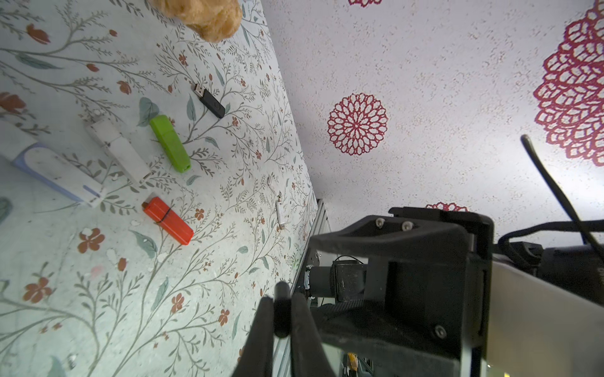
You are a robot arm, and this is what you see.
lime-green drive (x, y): 170,143
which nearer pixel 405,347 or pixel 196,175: pixel 405,347
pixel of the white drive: 119,148
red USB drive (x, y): 168,221
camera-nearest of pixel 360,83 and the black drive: the black drive
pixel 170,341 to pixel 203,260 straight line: 71 mm
